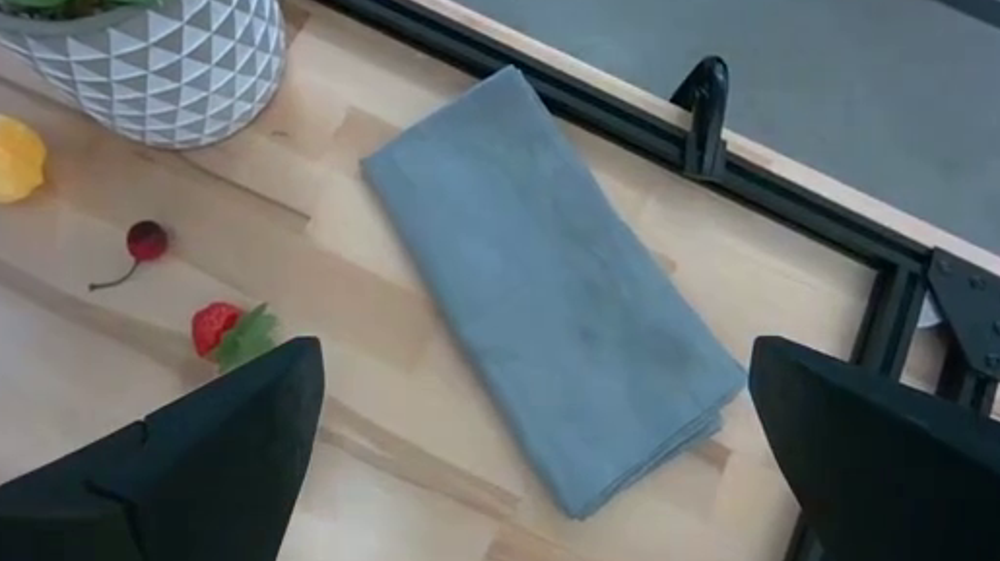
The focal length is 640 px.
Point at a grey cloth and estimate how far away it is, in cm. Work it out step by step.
Pixel: (604, 365)
Edge pixels: (434, 114), (664, 458)
Size in the image = sqrt((664 - 434)^2 + (458 - 114)^2) = 414 px
Actual size ≈ 23.5 cm
Distance from the camera = focal length * actual size / size in the image = 640 * 23.5 / 414 = 36.3 cm
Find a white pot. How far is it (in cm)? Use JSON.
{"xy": [169, 65], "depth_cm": 29.9}
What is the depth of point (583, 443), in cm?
34.5
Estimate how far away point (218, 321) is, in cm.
33.1
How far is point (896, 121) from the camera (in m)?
1.395
